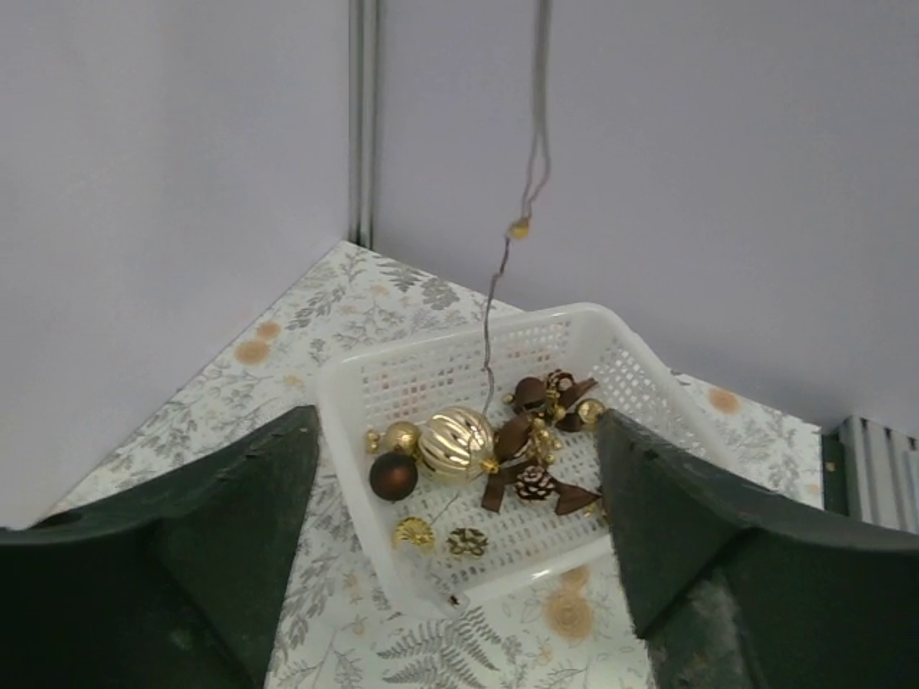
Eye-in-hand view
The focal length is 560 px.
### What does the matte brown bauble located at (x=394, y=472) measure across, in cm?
Close to 4.5 cm.

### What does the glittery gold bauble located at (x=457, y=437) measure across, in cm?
Close to 7.3 cm.

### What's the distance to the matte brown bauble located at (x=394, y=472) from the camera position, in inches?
About 20.9 in from the camera.

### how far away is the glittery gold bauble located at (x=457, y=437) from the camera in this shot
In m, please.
The depth is 0.536 m.

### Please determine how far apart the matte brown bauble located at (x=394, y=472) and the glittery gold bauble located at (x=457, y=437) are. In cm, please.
My estimate is 6.9 cm.

